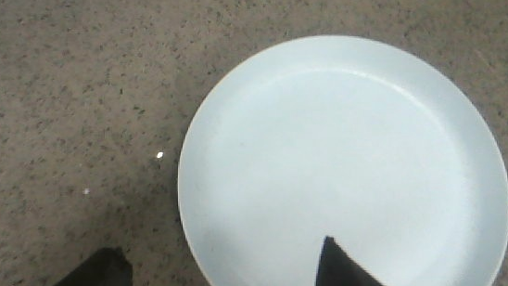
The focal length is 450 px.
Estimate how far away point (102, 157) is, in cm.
26.4
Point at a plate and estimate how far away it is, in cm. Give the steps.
Pixel: (339, 137)
Edge pixels: (180, 216), (502, 162)
Span in the image = sqrt((502 - 180)^2 + (216 - 162)^2) = 326 px
Real span ≈ 18.5 cm
Depth = focal length * real span / span in the image = 450 * 18.5 / 326 = 25.5 cm
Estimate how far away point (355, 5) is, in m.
0.300
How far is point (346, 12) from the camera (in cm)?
29.8
